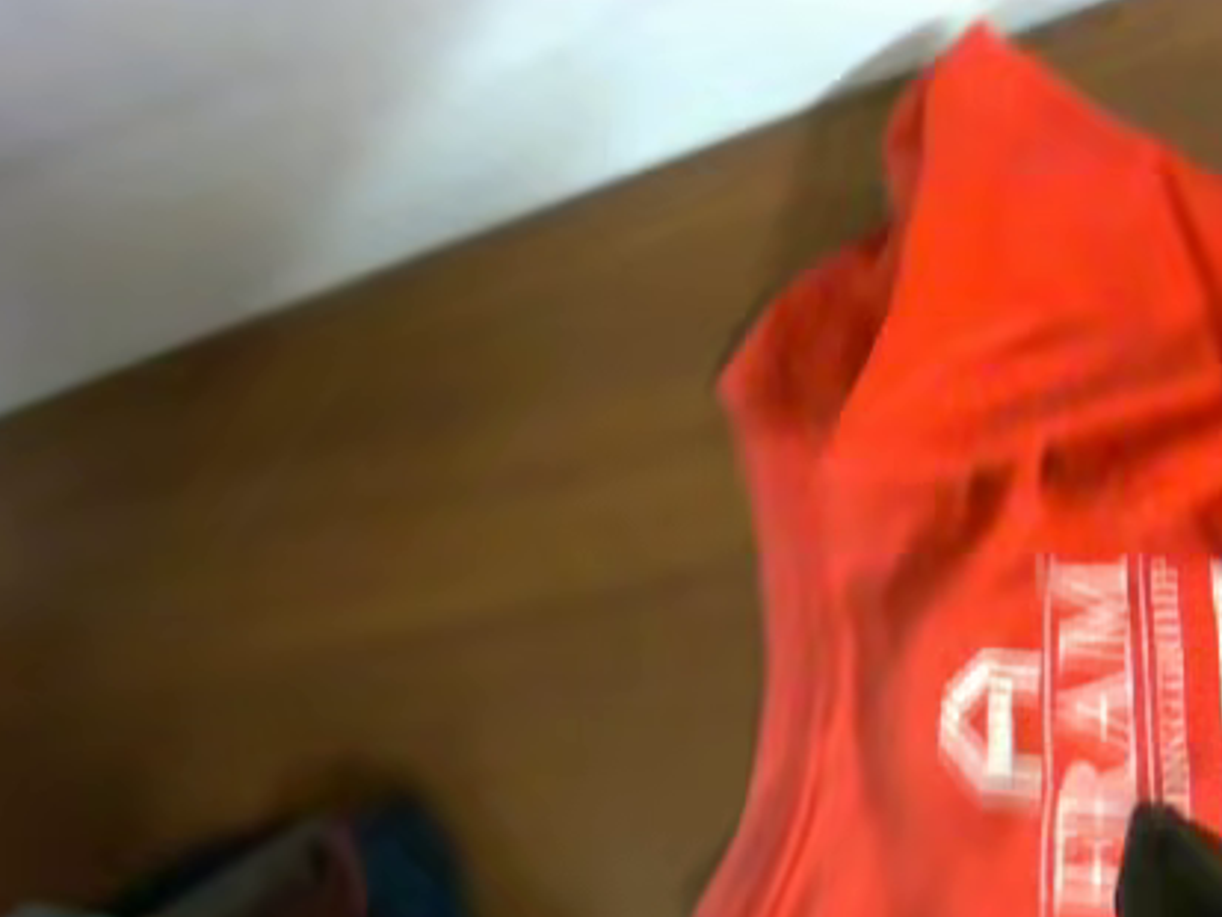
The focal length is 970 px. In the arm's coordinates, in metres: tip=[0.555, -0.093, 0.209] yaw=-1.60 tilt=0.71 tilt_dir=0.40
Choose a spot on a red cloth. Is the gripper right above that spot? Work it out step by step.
Red cloth: at (1214, 448)
Going straight down, the gripper lands at: (981, 748)
Offset right in the image ≈ 0.069 m
Offset up in the image ≈ 0.087 m
Image right, in the arm's axes = (cos(yaw), sin(yaw)) = (cos(-1.60), sin(-1.60)) = (-0.029, -1.000)
Image up, in the arm's axes = (-sin(yaw), cos(yaw)) = (1.000, -0.029)
Move = offset right × image right + offset up × image up = 0.069 × (-0.029, -1.000) + 0.087 × (1.000, -0.029) = (0.085, -0.072) m
New position = tip + move = (0.555, -0.093) + (0.085, -0.072) = (0.640, -0.165) m
Length of the move = √(0.085² + (-0.072)²) = 0.111 m
Lined up (within 0.02 m)? 0.111 ≥ 0.02, so no
